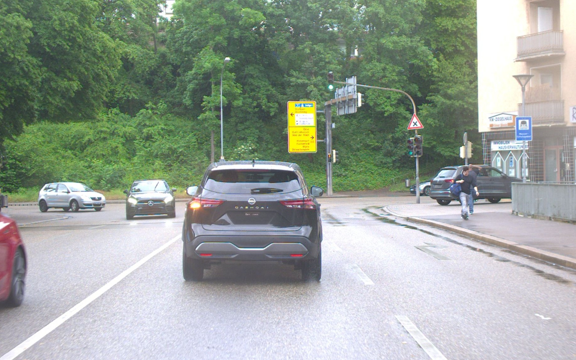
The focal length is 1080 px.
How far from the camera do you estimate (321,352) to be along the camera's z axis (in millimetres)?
8874

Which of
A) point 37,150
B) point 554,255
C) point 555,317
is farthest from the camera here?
point 37,150

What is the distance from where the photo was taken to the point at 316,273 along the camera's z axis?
1329cm

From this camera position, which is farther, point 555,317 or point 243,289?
point 243,289

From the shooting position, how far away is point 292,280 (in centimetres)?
1428

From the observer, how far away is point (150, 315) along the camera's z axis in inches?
433

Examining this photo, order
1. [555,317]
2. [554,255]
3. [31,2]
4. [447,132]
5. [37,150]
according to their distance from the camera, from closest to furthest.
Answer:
1. [555,317]
2. [554,255]
3. [31,2]
4. [37,150]
5. [447,132]

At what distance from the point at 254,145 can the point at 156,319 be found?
224 feet

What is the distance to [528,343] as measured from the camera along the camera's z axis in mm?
9358

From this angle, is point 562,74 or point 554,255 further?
point 562,74

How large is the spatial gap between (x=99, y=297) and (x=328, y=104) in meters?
64.7

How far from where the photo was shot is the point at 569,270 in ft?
52.5

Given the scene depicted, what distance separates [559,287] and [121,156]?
216 ft

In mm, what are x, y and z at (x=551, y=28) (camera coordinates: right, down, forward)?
(11352, -6475, 46563)

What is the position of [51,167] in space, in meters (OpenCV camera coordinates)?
(-16.28, -0.85, 74.22)

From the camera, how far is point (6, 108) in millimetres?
40395

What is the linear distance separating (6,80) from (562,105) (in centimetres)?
2206

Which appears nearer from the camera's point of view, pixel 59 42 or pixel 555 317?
pixel 555 317

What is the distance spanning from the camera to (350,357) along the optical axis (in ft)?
28.3

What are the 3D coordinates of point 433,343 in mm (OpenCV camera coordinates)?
(1256, 1404, 9344)

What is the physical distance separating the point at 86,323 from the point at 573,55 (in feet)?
122

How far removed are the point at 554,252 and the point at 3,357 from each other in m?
12.0

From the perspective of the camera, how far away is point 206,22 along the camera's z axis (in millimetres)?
75636
